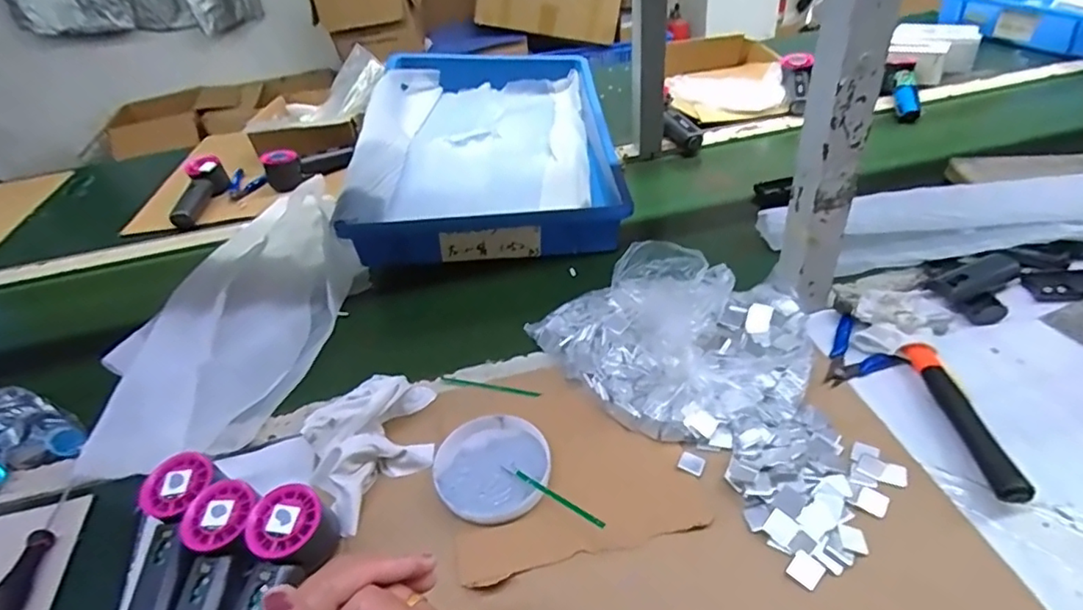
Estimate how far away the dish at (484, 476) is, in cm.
52.0
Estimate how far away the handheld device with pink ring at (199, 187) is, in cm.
100.5
